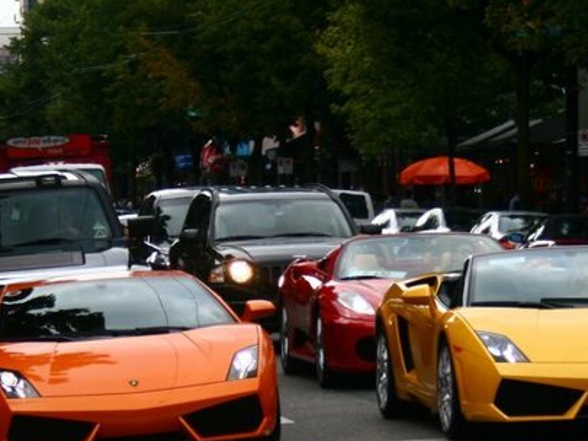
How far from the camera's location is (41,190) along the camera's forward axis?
18.3 meters

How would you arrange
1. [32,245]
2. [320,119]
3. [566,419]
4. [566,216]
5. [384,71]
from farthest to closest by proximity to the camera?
[320,119] > [384,71] > [566,216] > [32,245] > [566,419]

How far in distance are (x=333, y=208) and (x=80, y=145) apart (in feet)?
75.5

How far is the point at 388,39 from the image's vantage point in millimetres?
48952

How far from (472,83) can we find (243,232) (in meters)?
28.3

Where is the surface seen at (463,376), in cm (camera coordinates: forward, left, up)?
(1278, -101, -93)

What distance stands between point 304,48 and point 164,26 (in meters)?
15.1

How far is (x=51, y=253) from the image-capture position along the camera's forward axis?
17685 mm

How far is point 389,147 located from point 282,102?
17.9 feet

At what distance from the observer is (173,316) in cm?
1346

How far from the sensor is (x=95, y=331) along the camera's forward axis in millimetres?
13199

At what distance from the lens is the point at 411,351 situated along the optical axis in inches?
574

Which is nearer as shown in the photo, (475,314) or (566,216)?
(475,314)

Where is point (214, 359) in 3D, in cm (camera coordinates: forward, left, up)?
(1261, 47, -81)

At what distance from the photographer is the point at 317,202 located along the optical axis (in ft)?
82.2

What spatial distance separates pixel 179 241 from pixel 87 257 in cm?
891

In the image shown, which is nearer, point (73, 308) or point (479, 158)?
point (73, 308)

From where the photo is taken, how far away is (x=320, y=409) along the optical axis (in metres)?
16.2

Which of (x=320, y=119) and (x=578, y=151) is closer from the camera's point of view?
(x=578, y=151)

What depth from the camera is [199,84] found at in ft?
242

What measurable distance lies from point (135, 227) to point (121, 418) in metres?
5.62

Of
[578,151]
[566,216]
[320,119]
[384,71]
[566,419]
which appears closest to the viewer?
[566,419]

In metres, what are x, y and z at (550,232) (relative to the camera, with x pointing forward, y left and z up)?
(32.80, -3.94, -0.19)
